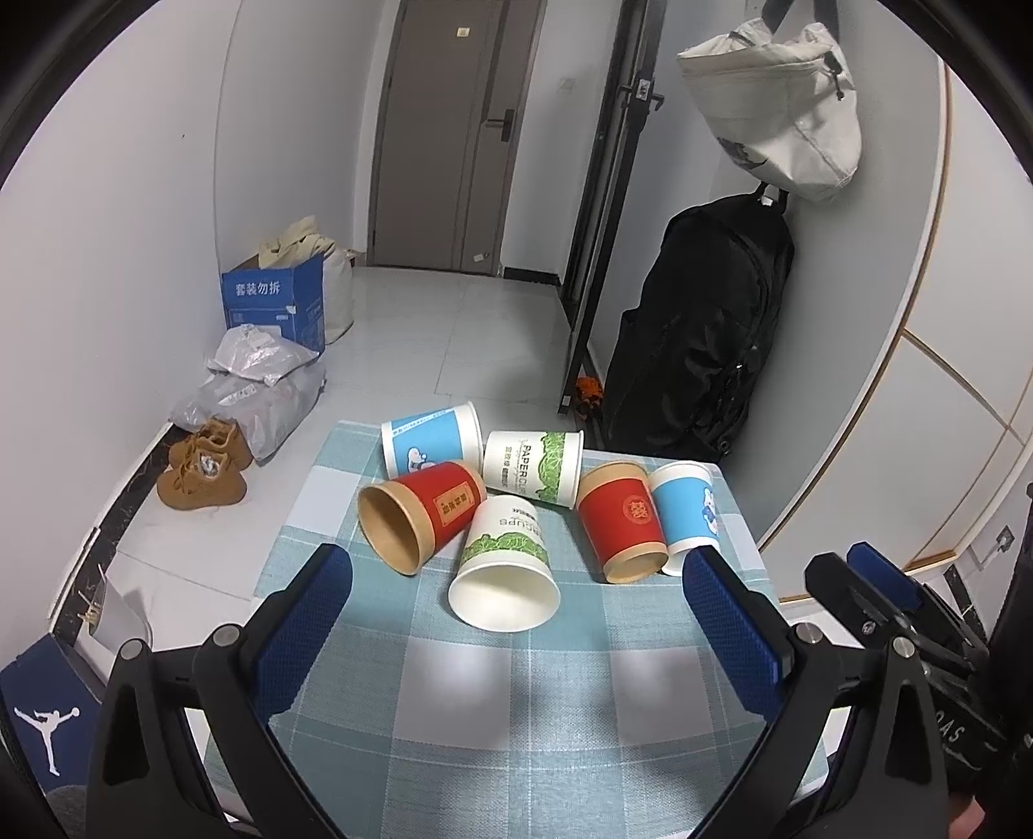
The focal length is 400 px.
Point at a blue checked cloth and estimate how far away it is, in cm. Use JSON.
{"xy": [518, 697], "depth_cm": 20.7}
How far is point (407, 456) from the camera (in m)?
0.31
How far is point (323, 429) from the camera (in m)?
0.97
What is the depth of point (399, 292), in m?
1.84
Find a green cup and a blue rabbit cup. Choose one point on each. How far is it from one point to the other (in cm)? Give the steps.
Green cup: at (532, 463), depth ≈ 31.5 cm
Blue rabbit cup: at (685, 509), depth ≈ 28.8 cm
Difference across the image ≈ 12.4 cm
Depth difference = 31.5 − 28.8 = 2.7 cm
Distance = √(difference across the image² + depth difference²) = √(12.4² + 2.7²) = 12.7 cm
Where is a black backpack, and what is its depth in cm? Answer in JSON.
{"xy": [697, 336], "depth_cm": 44.1}
